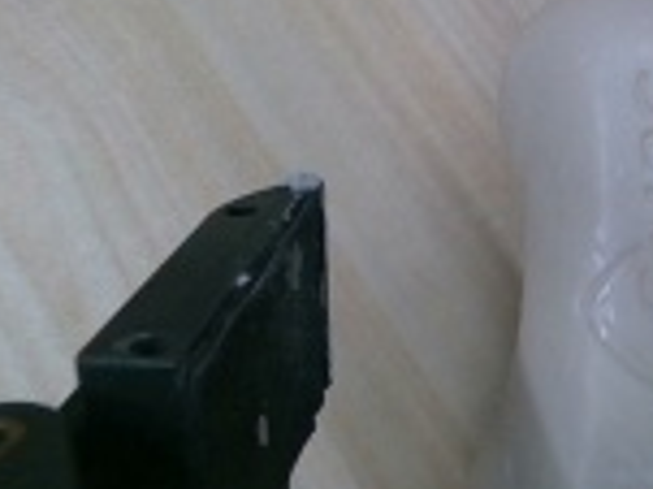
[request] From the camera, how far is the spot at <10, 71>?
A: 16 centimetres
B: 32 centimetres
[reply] A: 16 centimetres
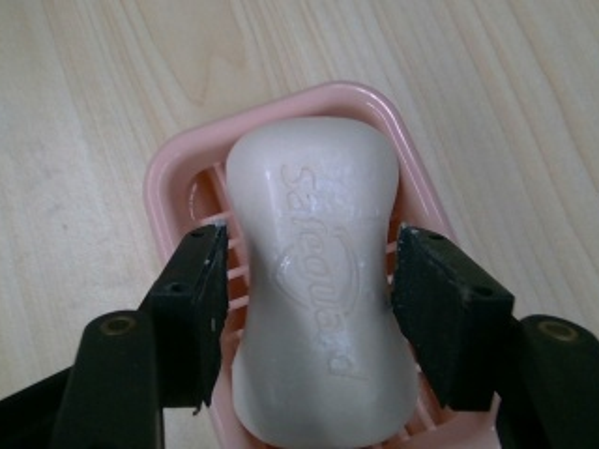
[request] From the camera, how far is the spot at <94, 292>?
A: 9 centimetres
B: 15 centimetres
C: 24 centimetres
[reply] B: 15 centimetres
